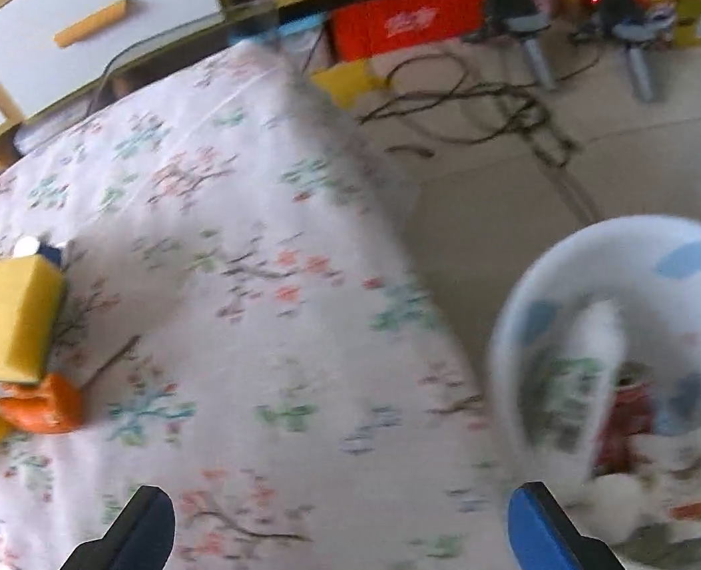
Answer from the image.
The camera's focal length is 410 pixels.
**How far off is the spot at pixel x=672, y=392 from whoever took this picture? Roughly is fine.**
About 28 cm.

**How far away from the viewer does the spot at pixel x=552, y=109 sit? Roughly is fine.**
Around 66 cm.

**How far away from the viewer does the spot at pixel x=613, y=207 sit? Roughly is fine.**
About 55 cm.

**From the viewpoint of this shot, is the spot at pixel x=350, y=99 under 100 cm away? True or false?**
True.

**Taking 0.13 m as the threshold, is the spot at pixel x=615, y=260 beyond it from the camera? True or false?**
True.

